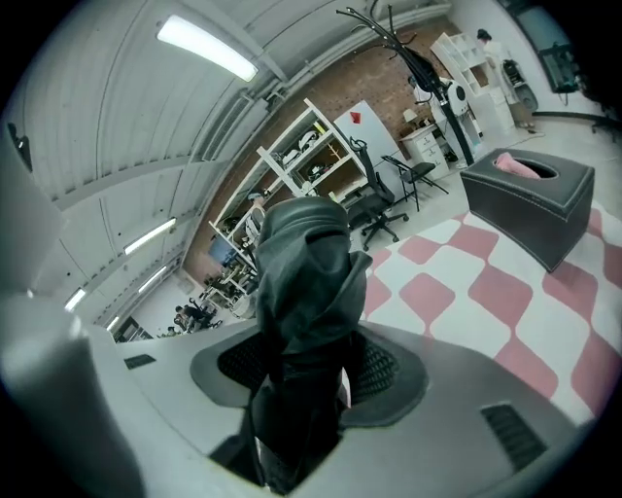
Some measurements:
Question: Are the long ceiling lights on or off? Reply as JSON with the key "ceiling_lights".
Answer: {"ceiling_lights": "on"}

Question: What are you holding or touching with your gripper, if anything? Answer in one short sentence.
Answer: I'm gripping a bunched-up piece of dark, wrinkled material.

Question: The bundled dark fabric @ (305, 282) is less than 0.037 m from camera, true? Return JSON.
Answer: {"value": false}

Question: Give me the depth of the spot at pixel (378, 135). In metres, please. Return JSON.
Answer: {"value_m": 1.60}

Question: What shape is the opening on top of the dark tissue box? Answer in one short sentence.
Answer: The opening is an oval.

